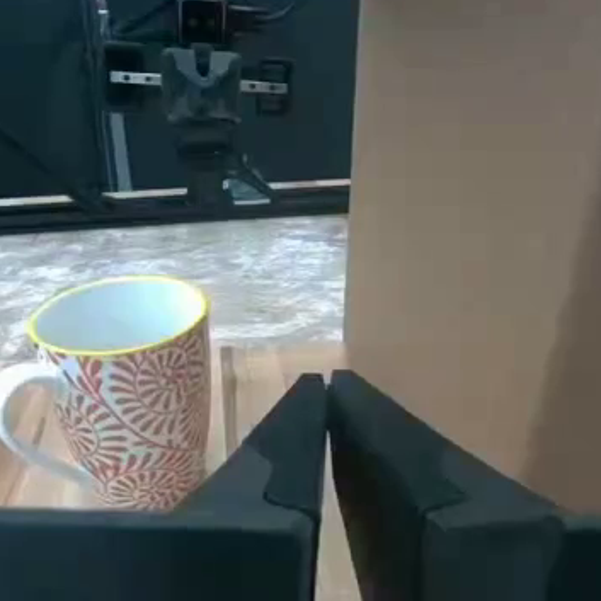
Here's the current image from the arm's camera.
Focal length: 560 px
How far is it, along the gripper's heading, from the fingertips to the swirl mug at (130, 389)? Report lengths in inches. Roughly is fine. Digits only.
5
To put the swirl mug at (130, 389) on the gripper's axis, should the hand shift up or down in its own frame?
down
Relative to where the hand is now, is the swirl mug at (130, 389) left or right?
left
